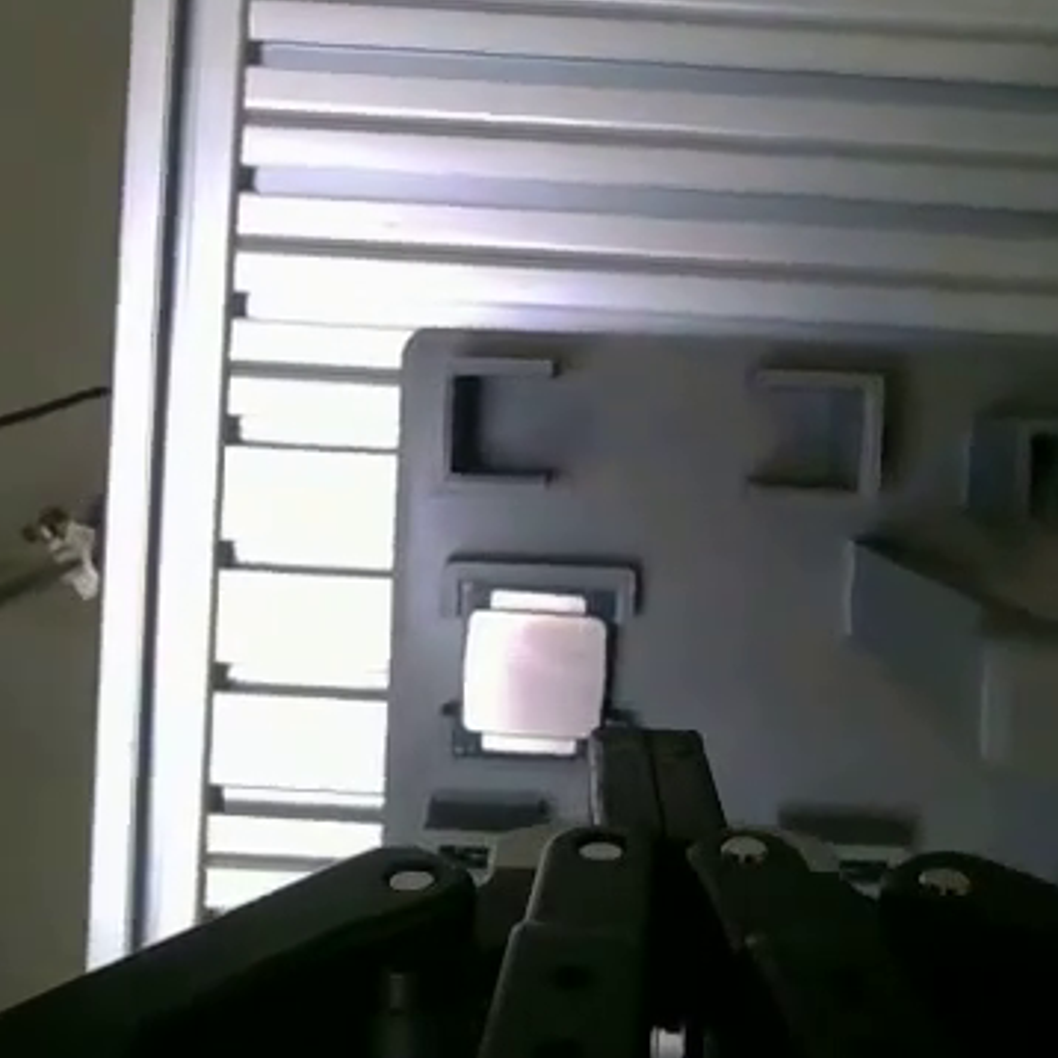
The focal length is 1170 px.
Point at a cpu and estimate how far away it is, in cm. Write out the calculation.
Pixel: (530, 678)
Edges: (461, 676), (603, 688)
Size in the image = √((603 − 461)² + (688 − 676)²) = 143 px
True size ≈ 4.3 cm
Distance = focal length × true size / size in the image = 1170 × 4.3 / 143 = 35.2 cm
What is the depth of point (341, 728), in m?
0.374
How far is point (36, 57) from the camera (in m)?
1.200
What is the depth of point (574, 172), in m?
0.371
